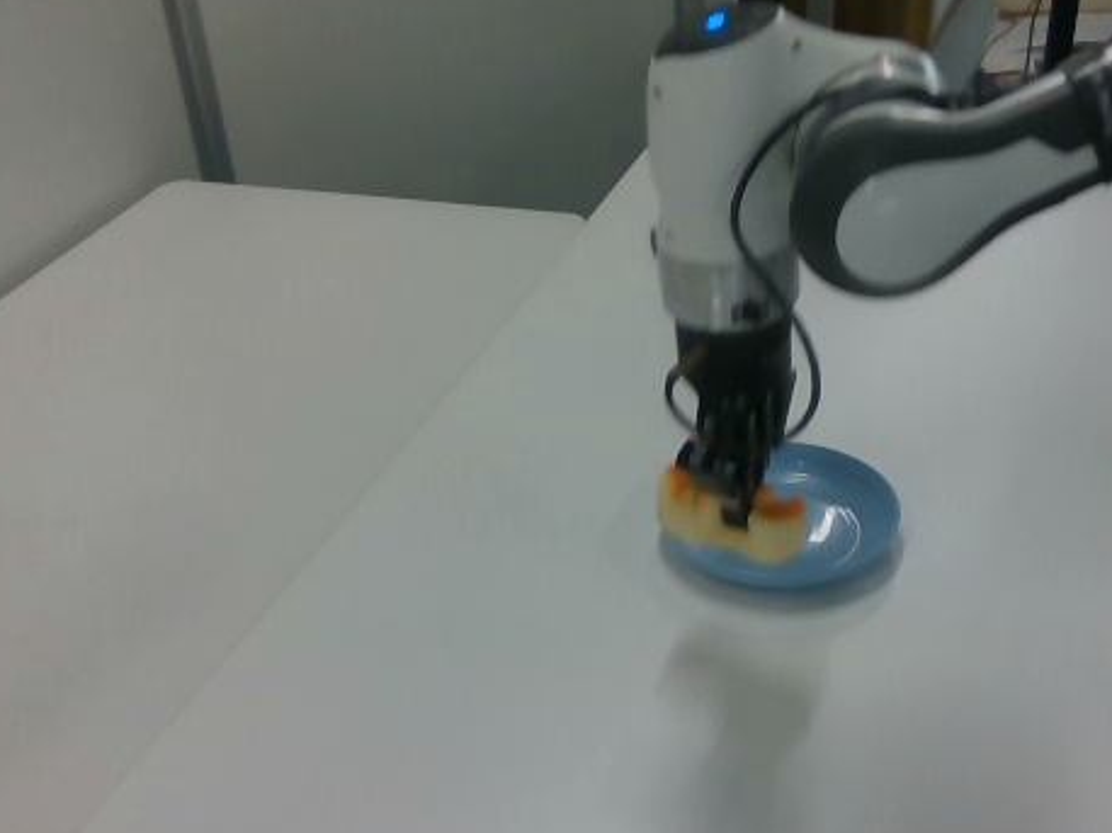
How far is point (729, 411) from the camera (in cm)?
96.5
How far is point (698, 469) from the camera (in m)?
0.969
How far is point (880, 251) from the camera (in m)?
0.774
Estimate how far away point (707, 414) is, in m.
0.969
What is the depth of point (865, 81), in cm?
81.1
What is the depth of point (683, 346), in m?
0.950
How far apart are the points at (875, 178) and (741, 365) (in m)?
0.198
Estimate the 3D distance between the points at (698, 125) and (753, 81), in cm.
3.8
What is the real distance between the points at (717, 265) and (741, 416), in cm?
12.6
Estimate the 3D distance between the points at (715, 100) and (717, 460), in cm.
24.0
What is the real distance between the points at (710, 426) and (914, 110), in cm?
25.7
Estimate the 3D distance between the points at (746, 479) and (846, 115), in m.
0.291
